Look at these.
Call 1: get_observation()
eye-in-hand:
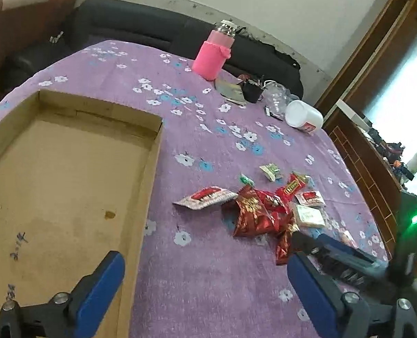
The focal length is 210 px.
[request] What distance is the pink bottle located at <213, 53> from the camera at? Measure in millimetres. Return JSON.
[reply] {"result_mm": 515}
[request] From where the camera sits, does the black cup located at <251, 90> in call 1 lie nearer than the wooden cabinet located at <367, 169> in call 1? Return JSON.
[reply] {"result": true}
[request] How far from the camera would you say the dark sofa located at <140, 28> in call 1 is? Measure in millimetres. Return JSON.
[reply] {"result_mm": 1156}
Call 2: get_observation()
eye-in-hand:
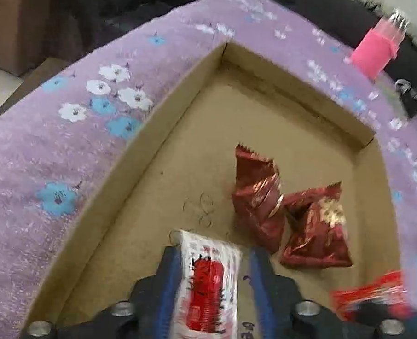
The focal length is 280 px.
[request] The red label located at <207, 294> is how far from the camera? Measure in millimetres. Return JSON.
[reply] {"result_mm": 131}
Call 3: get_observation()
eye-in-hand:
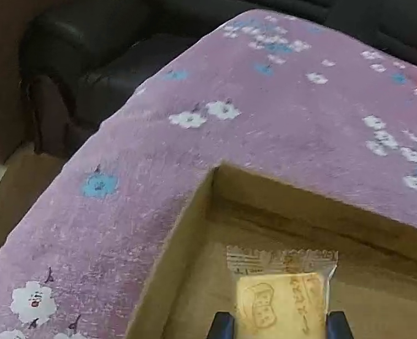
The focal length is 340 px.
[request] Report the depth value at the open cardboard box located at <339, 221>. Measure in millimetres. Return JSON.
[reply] {"result_mm": 192}
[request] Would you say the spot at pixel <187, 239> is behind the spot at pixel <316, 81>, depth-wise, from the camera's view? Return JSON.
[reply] {"result": false}
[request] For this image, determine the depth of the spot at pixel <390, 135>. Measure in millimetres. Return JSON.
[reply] {"result_mm": 333}
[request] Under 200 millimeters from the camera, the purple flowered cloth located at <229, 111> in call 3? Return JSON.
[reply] {"result": false}
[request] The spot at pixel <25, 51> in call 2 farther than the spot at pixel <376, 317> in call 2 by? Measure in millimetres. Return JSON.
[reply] {"result_mm": 936}
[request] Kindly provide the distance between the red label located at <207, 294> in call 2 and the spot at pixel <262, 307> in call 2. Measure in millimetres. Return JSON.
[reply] {"result_mm": 52}
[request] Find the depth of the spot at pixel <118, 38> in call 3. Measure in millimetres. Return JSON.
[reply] {"result_mm": 1109}
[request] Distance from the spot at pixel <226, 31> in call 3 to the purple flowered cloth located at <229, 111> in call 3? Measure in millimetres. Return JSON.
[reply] {"result_mm": 202}
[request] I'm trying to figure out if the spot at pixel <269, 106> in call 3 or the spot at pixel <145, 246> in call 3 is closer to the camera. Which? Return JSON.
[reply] {"result": "spot at pixel <145, 246> in call 3"}
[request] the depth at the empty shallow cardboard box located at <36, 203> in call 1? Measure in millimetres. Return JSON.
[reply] {"result_mm": 157}
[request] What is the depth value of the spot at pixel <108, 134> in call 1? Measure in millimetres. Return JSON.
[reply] {"result_mm": 265}
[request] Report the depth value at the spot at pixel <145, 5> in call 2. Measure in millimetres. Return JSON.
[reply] {"result_mm": 1180}
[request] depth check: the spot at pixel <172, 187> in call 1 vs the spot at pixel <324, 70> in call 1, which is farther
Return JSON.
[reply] {"result": "spot at pixel <324, 70> in call 1"}
